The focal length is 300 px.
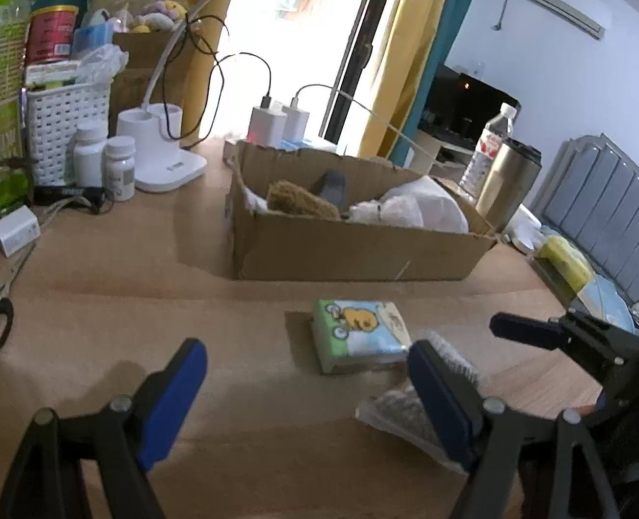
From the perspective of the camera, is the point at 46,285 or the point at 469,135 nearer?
the point at 46,285

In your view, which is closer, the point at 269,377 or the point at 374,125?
the point at 269,377

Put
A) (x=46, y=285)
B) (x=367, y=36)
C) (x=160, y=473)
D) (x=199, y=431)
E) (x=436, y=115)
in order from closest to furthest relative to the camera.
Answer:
(x=160, y=473)
(x=199, y=431)
(x=46, y=285)
(x=367, y=36)
(x=436, y=115)

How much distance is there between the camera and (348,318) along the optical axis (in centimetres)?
19.1

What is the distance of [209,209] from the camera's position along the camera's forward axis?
0.283 meters

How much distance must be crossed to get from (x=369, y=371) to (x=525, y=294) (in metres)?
0.297

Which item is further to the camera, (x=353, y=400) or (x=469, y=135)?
(x=469, y=135)

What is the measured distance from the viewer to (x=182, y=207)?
272mm

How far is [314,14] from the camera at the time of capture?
1198mm

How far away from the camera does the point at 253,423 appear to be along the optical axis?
14.2 cm

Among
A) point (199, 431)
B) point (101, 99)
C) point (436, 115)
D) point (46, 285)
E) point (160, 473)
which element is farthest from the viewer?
point (436, 115)

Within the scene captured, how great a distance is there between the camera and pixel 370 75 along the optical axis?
3.336 ft

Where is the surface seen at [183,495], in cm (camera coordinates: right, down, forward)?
(-6.3, 11.2, 9.8)

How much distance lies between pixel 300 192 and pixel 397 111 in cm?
102.0

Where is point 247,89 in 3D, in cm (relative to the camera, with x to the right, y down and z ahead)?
(-45.2, -110.6, 168.7)

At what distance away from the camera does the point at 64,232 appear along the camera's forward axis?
0.192 m

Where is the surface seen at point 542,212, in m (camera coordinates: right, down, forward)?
(1.636, -0.349, 1.735)

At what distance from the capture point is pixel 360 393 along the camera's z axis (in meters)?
0.177

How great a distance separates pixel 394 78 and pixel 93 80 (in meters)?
0.965

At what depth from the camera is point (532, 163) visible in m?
0.385

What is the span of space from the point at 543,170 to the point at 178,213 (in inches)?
90.90

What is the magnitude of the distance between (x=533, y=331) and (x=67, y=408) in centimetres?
28.4

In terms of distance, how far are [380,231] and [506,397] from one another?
0.181m
